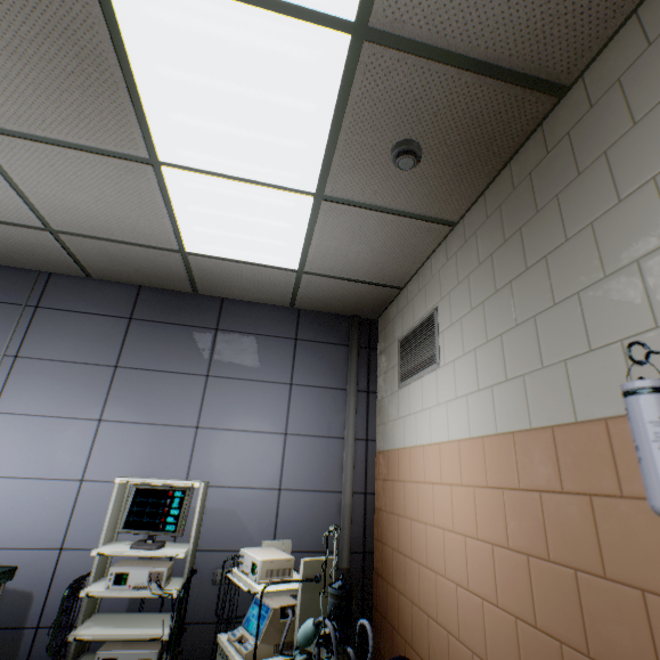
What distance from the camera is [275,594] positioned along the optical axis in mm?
1995

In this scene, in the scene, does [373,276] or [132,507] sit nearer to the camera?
[132,507]

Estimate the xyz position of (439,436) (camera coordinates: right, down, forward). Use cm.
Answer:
(73, 70, 242)

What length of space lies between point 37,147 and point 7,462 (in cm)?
248

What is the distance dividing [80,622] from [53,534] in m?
0.89

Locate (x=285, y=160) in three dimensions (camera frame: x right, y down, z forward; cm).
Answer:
(-26, -99, 212)

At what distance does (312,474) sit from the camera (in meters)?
3.48

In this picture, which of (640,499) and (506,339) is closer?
(640,499)

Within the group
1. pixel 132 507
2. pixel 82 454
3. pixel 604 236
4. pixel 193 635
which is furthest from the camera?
pixel 82 454

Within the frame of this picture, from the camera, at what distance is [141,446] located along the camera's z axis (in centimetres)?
330

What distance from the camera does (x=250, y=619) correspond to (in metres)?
2.20

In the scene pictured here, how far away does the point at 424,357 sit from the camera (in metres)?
2.79

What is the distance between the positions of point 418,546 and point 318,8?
3.02m

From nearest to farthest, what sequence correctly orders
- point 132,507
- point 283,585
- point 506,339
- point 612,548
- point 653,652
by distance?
point 653,652, point 612,548, point 506,339, point 283,585, point 132,507

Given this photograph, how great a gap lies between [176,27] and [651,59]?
6.00 ft

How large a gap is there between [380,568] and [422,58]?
3.59 m

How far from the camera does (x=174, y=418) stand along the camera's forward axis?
3.42 metres

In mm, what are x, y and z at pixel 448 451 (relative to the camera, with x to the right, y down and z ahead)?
(747, 760, 2274)

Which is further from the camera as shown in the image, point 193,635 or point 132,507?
point 193,635

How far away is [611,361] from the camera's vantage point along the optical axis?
1255mm

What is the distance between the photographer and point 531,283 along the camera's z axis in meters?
1.71

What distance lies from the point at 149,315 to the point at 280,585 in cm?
272

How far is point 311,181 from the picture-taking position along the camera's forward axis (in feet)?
7.42
